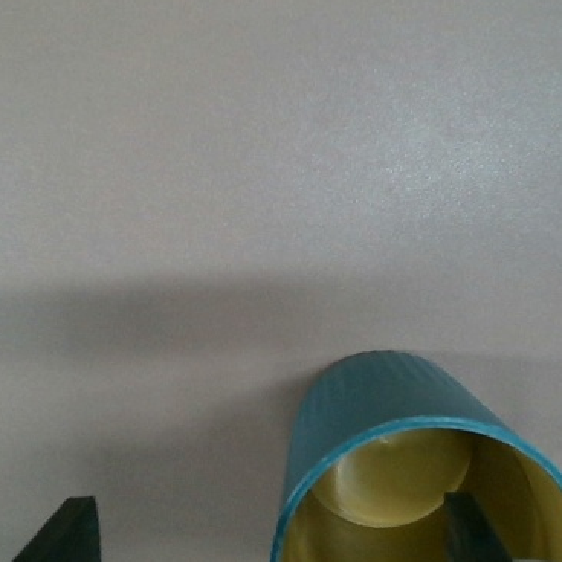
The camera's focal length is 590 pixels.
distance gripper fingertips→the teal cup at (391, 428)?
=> Roughly 4.3 cm.
